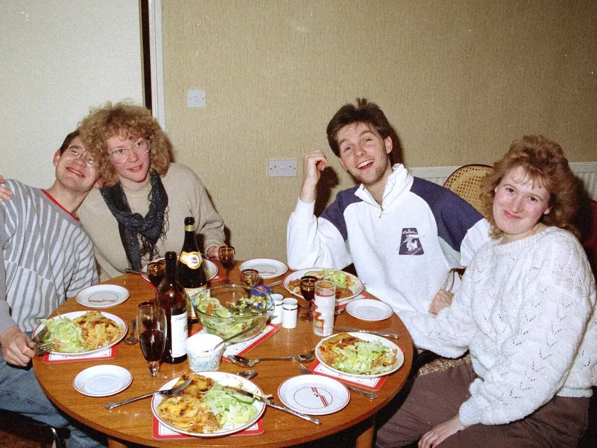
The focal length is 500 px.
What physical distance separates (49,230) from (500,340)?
179cm

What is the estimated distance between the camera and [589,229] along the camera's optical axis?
2978mm

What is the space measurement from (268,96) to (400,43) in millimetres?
997

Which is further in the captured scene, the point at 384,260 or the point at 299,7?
the point at 299,7

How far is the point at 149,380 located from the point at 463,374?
121 centimetres

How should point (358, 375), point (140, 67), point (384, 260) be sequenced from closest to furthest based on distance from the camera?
point (358, 375) → point (384, 260) → point (140, 67)

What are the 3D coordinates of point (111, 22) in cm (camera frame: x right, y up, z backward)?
(-114, 122, -300)

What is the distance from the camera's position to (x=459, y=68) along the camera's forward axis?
3.77m

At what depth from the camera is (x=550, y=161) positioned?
1.75 meters

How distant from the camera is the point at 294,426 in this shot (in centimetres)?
129

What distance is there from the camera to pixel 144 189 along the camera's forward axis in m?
2.51

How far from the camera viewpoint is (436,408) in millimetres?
1900

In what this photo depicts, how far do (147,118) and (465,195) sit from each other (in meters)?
1.87

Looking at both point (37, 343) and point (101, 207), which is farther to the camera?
point (101, 207)

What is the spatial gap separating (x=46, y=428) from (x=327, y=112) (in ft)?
8.50

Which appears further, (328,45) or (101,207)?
(328,45)

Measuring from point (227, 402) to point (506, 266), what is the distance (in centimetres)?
107

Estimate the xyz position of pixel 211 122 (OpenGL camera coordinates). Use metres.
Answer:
(-0.59, 0.69, -3.39)

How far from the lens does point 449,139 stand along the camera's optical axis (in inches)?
154

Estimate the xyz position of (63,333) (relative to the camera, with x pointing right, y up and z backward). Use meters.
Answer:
(-0.75, -0.35, -1.56)

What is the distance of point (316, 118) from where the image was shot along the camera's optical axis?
11.8 feet

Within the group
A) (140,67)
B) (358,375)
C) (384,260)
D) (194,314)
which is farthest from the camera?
(140,67)

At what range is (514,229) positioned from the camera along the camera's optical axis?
1.78 meters
